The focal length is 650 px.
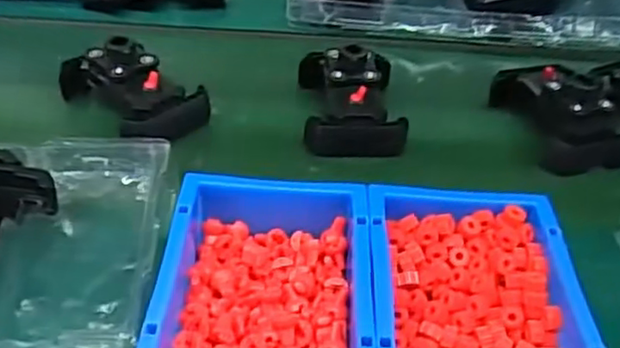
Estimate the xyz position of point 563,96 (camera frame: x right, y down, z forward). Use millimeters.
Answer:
(236, -72, 603)

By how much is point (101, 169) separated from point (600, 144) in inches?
17.26

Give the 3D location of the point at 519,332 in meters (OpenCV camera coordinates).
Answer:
(0.125, 0.094, 0.384)

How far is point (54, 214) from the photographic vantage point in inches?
19.42

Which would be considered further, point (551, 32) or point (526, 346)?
point (551, 32)

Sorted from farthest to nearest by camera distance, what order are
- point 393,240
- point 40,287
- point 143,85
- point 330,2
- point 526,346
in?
point 330,2, point 143,85, point 40,287, point 393,240, point 526,346

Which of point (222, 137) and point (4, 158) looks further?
point (222, 137)

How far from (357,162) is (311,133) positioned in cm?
5.0

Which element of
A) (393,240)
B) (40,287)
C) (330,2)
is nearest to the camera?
(393,240)

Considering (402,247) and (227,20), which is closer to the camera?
(402,247)

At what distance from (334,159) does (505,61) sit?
0.297 m

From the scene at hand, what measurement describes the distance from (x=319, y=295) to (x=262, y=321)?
4.0cm

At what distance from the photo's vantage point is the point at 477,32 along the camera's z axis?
77.0 cm

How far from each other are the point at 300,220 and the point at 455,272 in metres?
0.108

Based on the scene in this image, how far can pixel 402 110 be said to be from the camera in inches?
25.72

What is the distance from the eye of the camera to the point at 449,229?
41.8 centimetres

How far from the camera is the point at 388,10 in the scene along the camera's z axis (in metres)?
0.783

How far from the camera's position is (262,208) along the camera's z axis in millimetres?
439

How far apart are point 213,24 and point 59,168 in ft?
1.214

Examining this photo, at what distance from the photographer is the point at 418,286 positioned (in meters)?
0.403

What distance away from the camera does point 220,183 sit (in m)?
0.430

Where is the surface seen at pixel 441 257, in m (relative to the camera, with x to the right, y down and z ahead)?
(0.084, 0.054, 0.414)

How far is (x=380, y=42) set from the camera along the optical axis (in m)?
0.782
